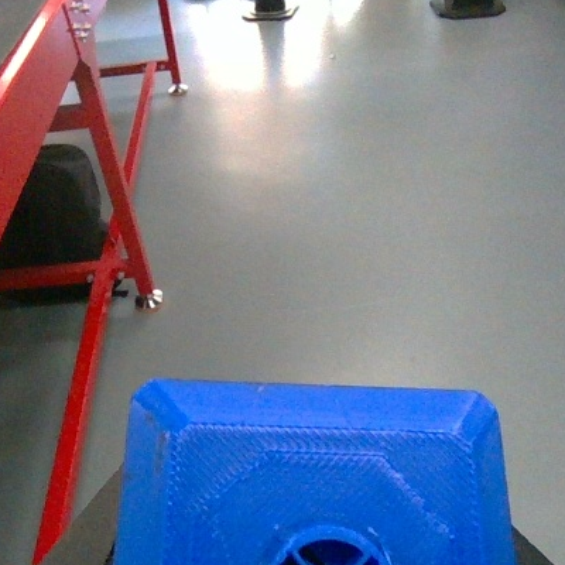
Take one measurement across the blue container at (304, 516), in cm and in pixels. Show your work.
Physical size ≈ 4.6 cm
Endpoints: (120, 516), (509, 516)
Size in pixels = 509 - 120 = 389 px
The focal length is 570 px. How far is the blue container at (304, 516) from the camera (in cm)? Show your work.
Depth = focal length · physical size / size in pixels = 570 · 4.6 / 389 = 6.7 cm
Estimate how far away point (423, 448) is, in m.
0.064
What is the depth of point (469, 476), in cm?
6.4
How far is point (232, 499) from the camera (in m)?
0.063
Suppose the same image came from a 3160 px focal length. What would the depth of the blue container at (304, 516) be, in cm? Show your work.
Depth = focal length · physical size / size in pixels = 3160 · 4.6 / 389 = 37.4 cm
